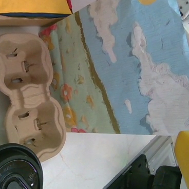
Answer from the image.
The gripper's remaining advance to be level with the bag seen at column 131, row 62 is 17.9 cm.
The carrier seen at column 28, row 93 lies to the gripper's left.
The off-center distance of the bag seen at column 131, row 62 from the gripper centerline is 8.0 cm right.
